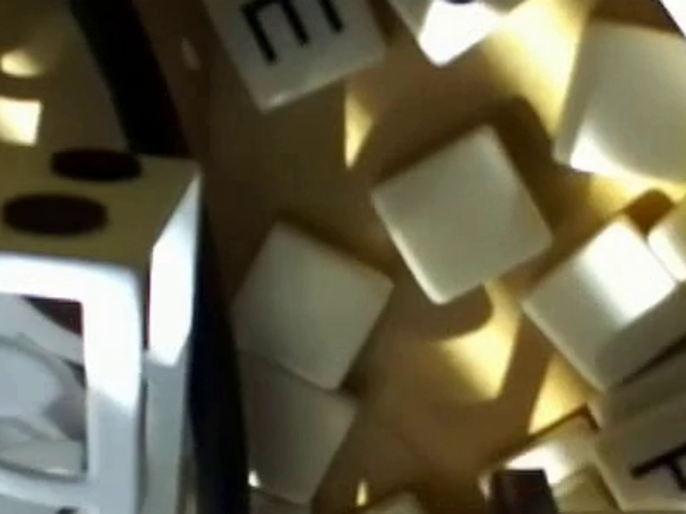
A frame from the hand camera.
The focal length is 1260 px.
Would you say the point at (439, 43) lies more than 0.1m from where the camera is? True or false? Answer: true
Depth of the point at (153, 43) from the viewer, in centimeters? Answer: 17.3cm
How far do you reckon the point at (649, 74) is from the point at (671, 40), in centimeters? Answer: 0.5cm
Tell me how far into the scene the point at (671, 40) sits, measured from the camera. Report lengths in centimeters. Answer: 16.3cm
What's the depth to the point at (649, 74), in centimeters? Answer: 16.4cm
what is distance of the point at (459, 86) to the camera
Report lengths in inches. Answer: 6.7in
